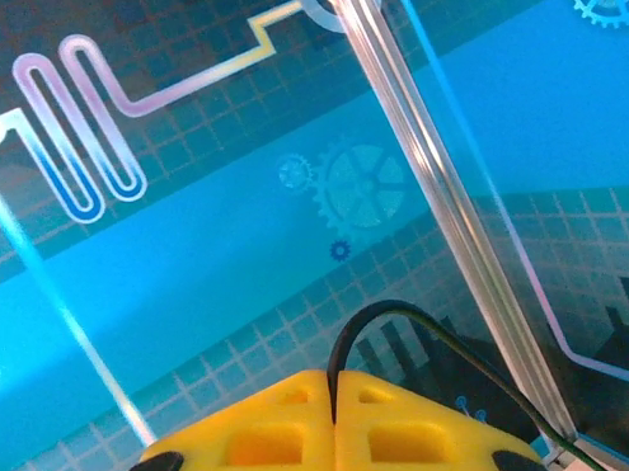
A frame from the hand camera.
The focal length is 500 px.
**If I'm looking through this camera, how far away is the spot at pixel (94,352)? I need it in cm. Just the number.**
59.8

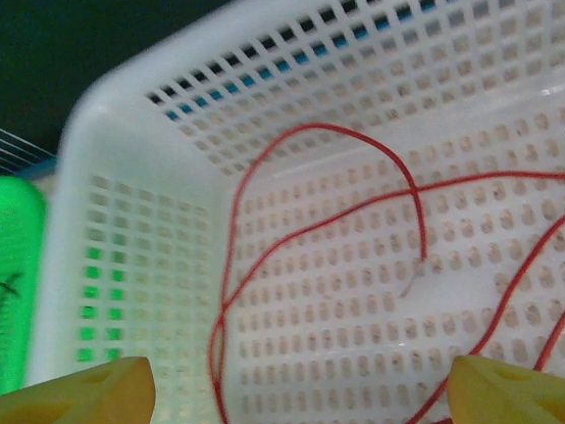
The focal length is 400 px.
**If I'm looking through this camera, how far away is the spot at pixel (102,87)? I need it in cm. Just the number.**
22.4

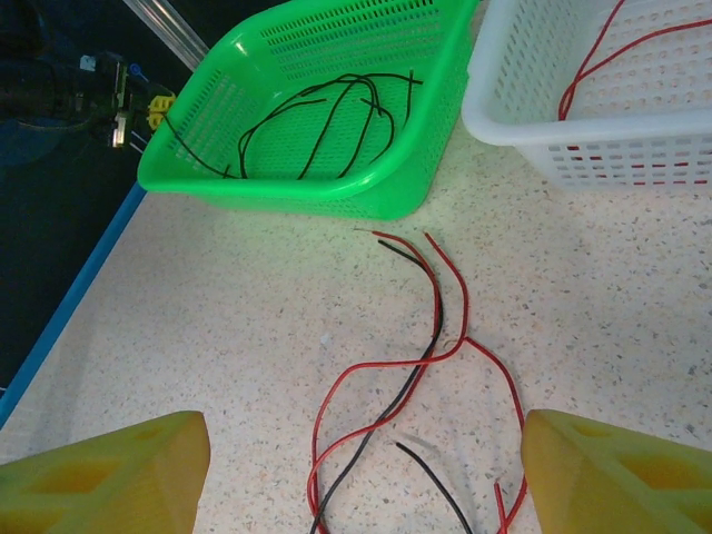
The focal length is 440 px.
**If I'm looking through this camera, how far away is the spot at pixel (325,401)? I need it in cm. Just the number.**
33.6

